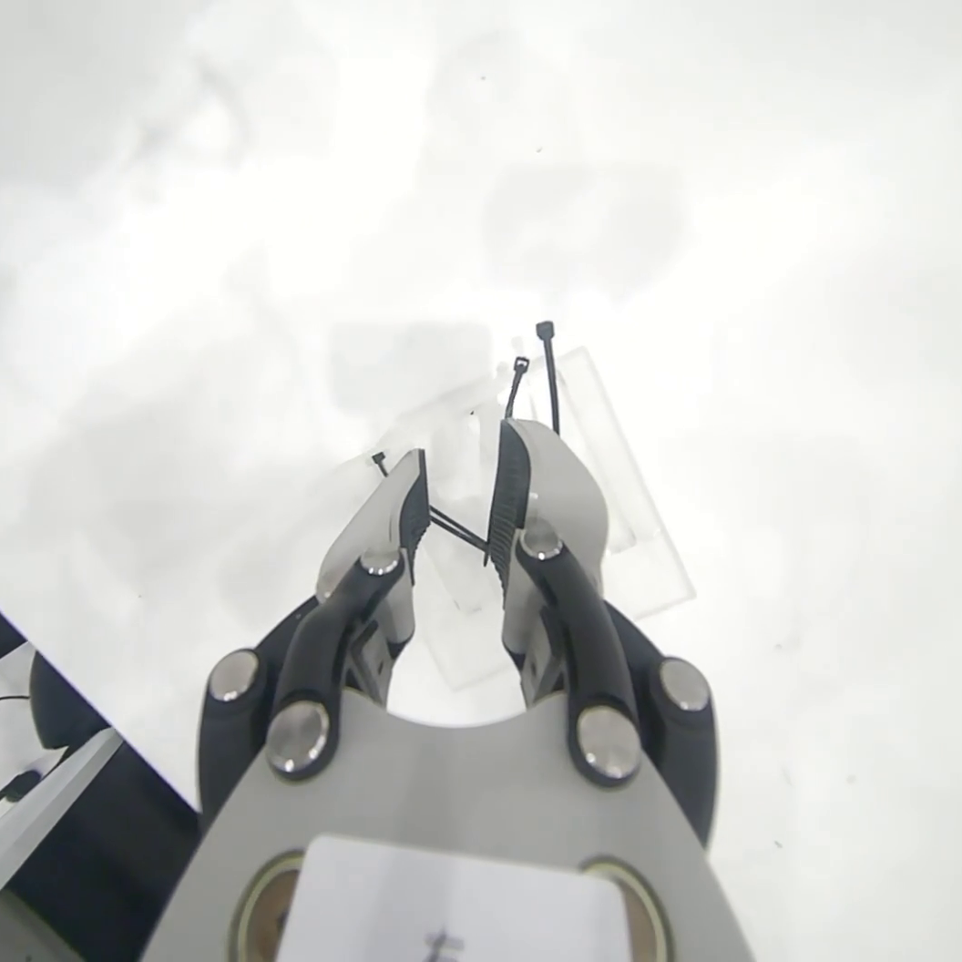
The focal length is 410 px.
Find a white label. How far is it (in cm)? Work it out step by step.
Pixel: (367, 900)
Edges: (294, 898), (621, 898)
Apparent size = 621 - 294 = 327 px
Real size ~ 3.4 cm
Depth = focal length * real size / apparent size = 410 * 3.4 / 327 = 4.3 cm
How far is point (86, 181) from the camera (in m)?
0.167
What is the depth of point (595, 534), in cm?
9.6
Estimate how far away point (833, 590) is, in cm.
17.2
